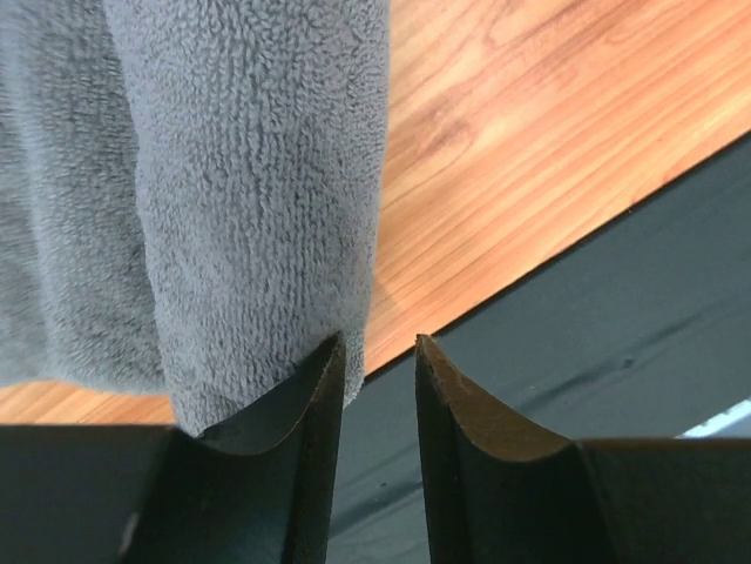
From the hand's current position, the large plain grey terry towel at [191, 143] is to the left.
The forward offset of the large plain grey terry towel at [191, 143] from the gripper's fingertips along the tool axis is 26 millimetres.
